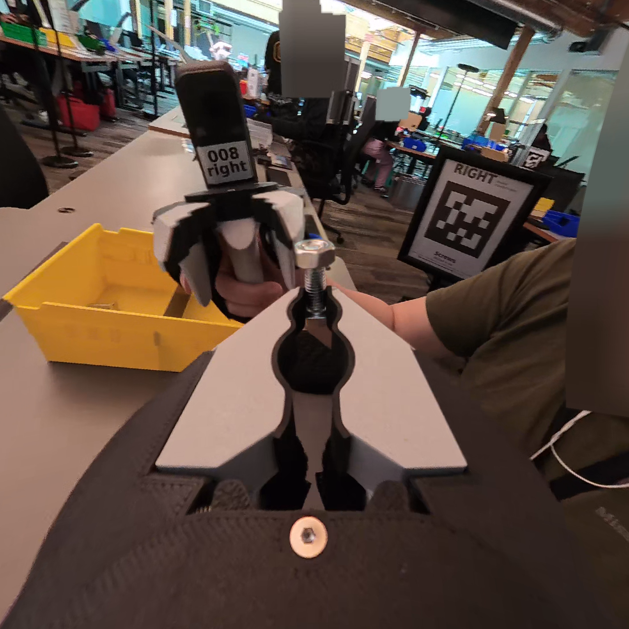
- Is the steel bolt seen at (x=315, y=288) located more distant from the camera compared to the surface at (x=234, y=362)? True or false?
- true
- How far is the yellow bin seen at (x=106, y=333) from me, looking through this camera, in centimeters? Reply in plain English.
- It's roughly 36.7 centimeters from the lens.
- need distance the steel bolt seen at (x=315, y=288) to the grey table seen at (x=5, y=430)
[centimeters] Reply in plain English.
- roughly 38.7 centimeters
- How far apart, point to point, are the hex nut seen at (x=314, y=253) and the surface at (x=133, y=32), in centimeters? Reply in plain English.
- I get 718.1 centimeters.
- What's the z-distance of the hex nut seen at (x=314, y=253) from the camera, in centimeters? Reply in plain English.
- Close to 12.5 centimeters.
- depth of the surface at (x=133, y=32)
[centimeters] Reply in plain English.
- 503.1 centimeters or so.
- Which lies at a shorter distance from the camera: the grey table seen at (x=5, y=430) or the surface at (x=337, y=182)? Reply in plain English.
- The nearer one is the grey table seen at (x=5, y=430).
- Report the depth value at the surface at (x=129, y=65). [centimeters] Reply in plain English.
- Roughly 462.8 centimeters.
